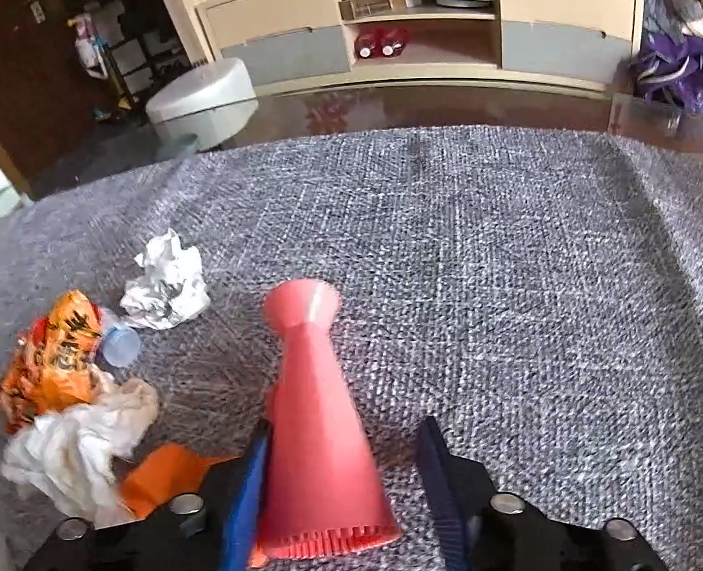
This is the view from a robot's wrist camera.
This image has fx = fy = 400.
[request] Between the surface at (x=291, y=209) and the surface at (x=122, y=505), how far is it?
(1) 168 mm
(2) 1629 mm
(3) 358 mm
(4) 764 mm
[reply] 1
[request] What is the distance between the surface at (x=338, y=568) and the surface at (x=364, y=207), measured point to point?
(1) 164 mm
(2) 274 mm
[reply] 1
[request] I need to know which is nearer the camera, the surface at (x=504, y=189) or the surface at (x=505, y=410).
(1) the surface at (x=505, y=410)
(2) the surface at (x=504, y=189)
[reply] 1
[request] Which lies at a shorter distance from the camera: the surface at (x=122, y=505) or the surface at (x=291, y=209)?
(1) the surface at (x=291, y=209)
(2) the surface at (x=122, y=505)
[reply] 2
